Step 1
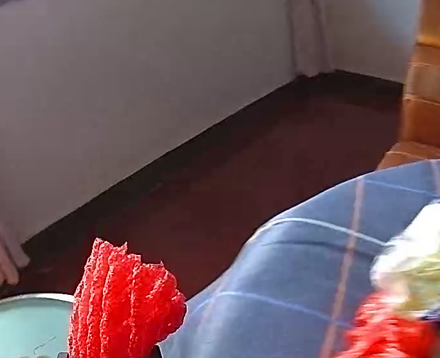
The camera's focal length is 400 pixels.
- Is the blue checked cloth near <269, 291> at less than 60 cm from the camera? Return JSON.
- {"result": true}
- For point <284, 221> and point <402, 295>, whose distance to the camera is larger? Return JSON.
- {"result": "point <284, 221>"}
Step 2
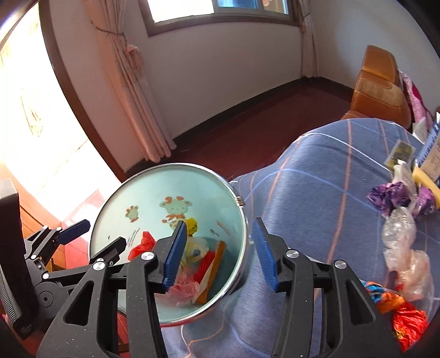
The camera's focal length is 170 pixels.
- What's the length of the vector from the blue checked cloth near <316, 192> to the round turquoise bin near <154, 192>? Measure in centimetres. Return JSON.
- {"result_cm": 24.7}
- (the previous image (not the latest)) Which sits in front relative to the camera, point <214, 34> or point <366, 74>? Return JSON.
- {"result": "point <214, 34>"}
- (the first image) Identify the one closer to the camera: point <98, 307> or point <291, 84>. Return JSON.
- {"result": "point <98, 307>"}
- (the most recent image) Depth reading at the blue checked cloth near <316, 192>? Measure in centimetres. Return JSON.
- {"result_cm": 16.4}
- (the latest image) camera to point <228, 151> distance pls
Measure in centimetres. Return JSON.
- {"result_cm": 118.3}
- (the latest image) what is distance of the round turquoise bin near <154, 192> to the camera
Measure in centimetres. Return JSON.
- {"result_cm": 27.9}
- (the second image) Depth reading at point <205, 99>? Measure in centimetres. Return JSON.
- {"result_cm": 117.6}
